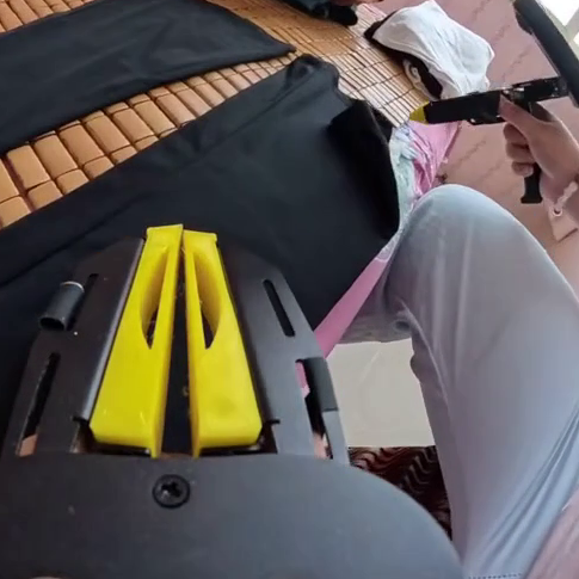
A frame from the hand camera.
Give me the range from the camera to the surface at (430, 195). Reply in plain English.
Answer:
Estimated at 515mm.
Estimate the camera's range to the surface at (219, 373). Reply in plain English.
Answer:
Its depth is about 77mm.
More than 460mm between the camera and the surface at (69, 268)?
Answer:
no
What is the distance between the surface at (430, 195) and the surface at (266, 90), measured point to point? Reply in plain English.
Answer:
It's about 301mm.
Q: distance between the surface at (219, 373) and the surface at (462, 382)? Reply in plain English.
Answer:
Best guess: 359mm.
